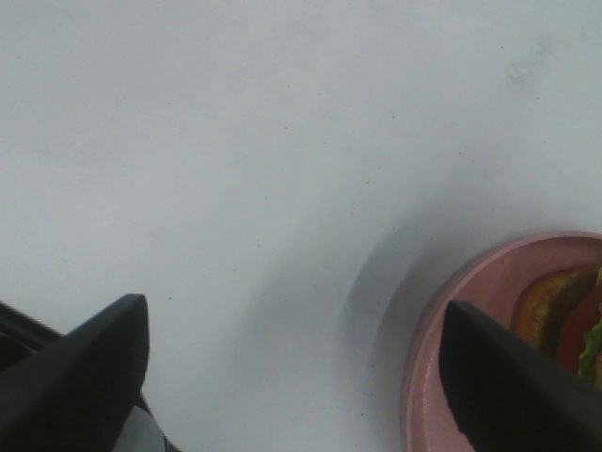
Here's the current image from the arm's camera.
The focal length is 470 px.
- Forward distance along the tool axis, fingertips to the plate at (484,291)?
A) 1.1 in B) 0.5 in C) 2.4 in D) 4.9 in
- D
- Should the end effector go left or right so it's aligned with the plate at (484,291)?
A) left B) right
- B
